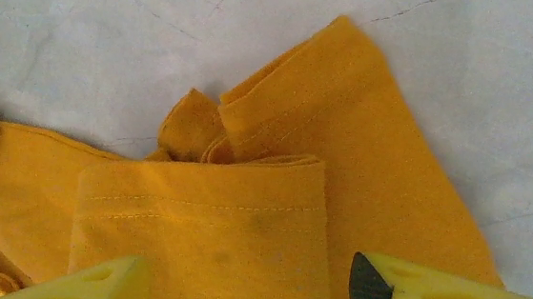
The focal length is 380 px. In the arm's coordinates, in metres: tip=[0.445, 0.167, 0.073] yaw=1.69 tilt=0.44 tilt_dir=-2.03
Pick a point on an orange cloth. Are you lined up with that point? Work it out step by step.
Orange cloth: at (251, 230)
Going straight down, the gripper lands at: (282, 223)
Error right in the image ≈ -0.009 m
Error up in the image ≈ -0.003 m
Image right, in the arm's axes = (cos(yaw), sin(yaw)) = (cos(1.69), sin(1.69)) = (-0.119, 0.993)
Image up, in the arm's axes = (-sin(yaw), cos(yaw)) = (-0.993, -0.119)
Move = error right * image right + error up * image up = -0.009 * (-0.119, 0.993) + (-0.003) * (-0.993, -0.119) = (0.004, -0.009) m
Goal = tip + move = (0.445, 0.167) + (0.004, -0.009) = (0.449, 0.158) m
Length of the move = sqrt(0.004^2 + (-0.009)^2) = 0.010 m
Lined up (within 0.02 m)? 0.010 < 0.02, so yes
